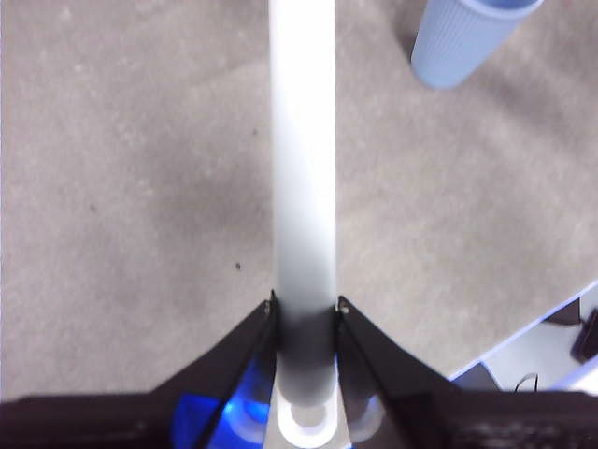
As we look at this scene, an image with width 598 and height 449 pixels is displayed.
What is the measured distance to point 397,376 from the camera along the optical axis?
8.4 centimetres

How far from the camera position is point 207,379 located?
0.08m

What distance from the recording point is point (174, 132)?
365mm

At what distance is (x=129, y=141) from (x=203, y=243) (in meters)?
0.11

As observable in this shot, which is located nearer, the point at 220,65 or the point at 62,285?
the point at 62,285

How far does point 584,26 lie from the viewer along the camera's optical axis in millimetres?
452

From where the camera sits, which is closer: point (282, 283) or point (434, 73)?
point (282, 283)

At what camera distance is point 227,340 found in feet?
0.33

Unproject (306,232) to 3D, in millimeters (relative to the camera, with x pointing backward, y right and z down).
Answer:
(-116, 0, 2)

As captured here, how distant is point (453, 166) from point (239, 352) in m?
0.33

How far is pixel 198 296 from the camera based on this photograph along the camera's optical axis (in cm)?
32.1

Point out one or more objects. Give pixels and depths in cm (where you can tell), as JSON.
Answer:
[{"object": "cable", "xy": [533, 378]}, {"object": "cup brush", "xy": [303, 167], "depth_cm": 11.5}]

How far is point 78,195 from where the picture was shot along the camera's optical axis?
0.34 metres

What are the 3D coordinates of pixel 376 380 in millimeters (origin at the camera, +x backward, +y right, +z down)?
(-84, 14, 30)

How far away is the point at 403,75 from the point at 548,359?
0.98 m

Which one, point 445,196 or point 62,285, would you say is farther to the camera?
point 445,196

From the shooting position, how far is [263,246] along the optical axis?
0.34 m

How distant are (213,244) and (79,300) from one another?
0.10 meters
